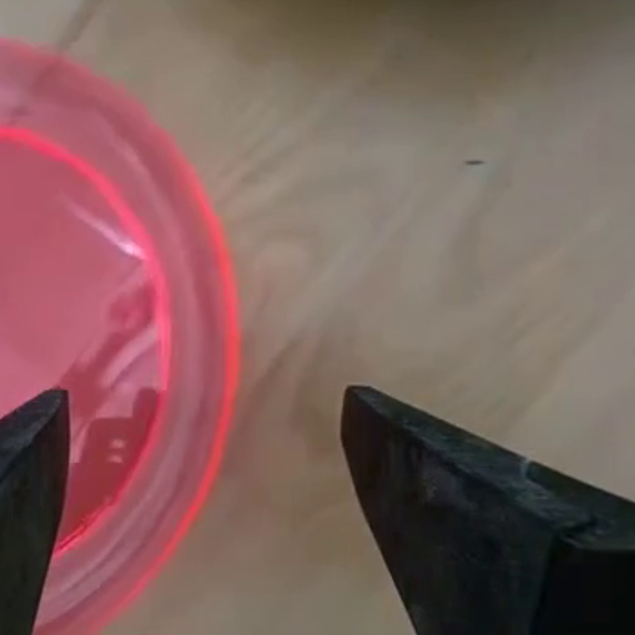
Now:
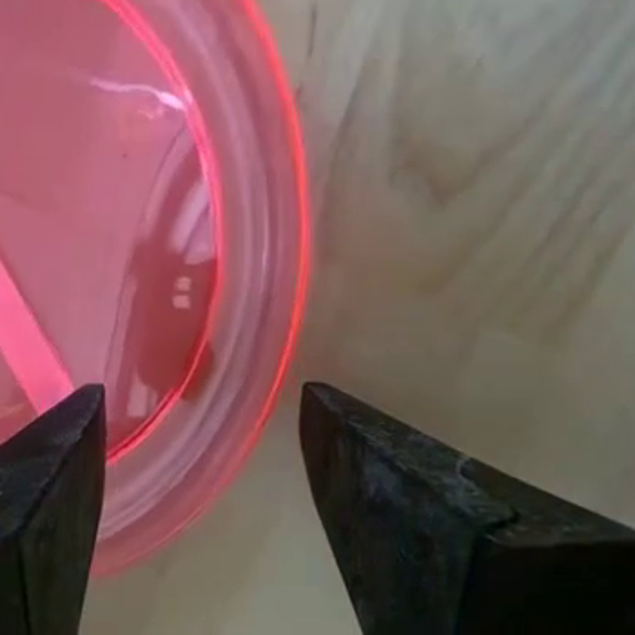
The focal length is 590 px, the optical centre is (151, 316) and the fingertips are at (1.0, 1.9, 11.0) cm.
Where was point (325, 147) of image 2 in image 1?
[251, 382]
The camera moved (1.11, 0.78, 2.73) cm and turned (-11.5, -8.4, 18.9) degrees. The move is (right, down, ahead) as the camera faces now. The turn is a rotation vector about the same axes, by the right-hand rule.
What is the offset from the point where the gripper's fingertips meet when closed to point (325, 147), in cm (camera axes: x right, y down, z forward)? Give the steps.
Match in image 1: (251, 382)
Lens distortion: small
Without the rotation = (251, 382) rotated by (11.5, 8.4, -18.9) degrees = (339, 213)
Disparity in y = 213 − 147 = 66 px
Pixels from centre = 213 − 316 = -103 px
Depth = (focal length × move down − pixels from centre × move ahead) ÷ disparity = (590 × 0.78 − (-103) × 2.73) ÷ 66 = (460.2 − (-281.19)) ÷ 66 = 741.39 ÷ 66 = 11.2 cm
Right of the camera = (x − centre x) × depth ÷ focal length = (325 − 151) × 11.2 ÷ 590 = 3.3 cm
Down from the camera = (y − centre y) × depth ÷ focal length = (147 − 316) × 11.2 ÷ 590 = -3.2 cm
From the fingertips = (right, down, depth) − fingertips = (3.3, -3.2, 11.2) − (1.0, 1.9, 11.0) = (2.3, -5.1, 0.2) cm
Is that point where the fingertips would close? no
